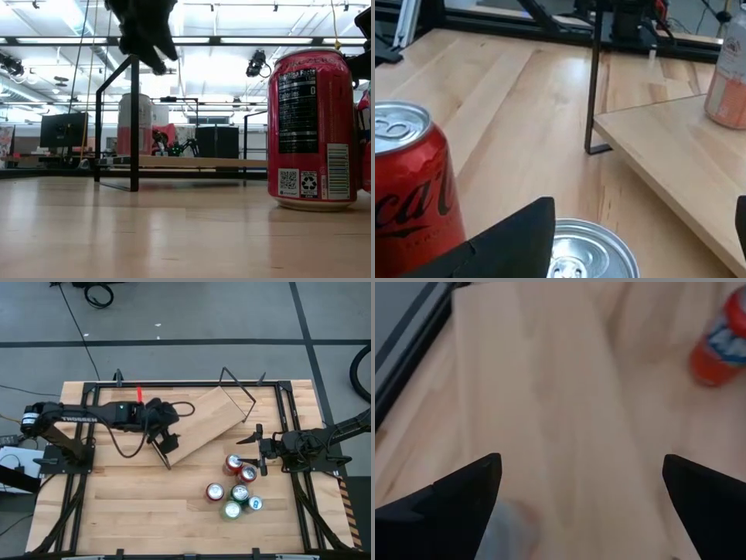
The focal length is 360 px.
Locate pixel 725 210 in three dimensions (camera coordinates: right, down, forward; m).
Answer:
(0.132, 0.057, 0.268)

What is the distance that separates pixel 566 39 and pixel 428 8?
0.818 feet

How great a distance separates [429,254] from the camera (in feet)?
0.76

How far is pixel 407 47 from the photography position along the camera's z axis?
62.8cm

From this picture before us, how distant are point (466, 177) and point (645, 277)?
0.20m

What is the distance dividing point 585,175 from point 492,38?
0.42 m

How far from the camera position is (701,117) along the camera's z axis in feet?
1.28

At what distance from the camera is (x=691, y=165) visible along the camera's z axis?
315 millimetres

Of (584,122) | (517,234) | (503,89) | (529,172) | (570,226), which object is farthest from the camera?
(503,89)

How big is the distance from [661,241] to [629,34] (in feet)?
1.54

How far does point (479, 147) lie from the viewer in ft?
1.33

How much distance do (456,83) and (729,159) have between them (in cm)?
37.9

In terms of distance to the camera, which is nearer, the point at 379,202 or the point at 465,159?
the point at 379,202

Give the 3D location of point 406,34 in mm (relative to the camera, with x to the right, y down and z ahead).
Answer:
(-244, -168, 627)

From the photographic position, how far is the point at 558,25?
2.278 ft

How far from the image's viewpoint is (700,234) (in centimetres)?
25.9

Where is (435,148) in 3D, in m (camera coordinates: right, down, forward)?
(-0.071, 0.006, 0.221)

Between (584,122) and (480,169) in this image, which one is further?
(584,122)

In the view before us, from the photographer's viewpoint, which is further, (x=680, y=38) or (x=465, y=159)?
(x=680, y=38)

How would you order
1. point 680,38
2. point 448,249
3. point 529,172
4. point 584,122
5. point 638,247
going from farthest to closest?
1. point 680,38
2. point 584,122
3. point 529,172
4. point 638,247
5. point 448,249

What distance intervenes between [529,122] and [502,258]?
38.4cm

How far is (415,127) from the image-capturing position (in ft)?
0.71

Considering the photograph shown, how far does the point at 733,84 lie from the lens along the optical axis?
1.175 ft
